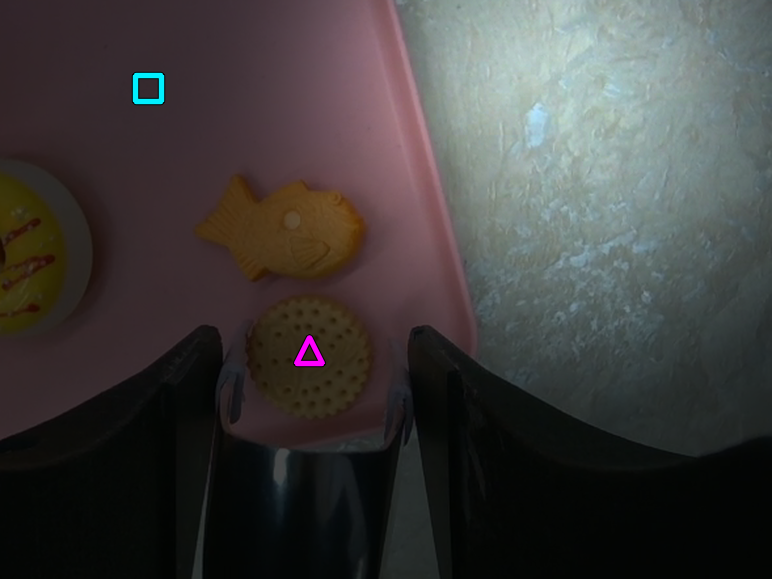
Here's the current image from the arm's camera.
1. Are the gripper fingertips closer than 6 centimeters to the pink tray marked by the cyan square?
no
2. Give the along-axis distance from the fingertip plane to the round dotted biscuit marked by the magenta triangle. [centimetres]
3.4
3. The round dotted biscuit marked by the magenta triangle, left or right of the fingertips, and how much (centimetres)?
0.3 to the left
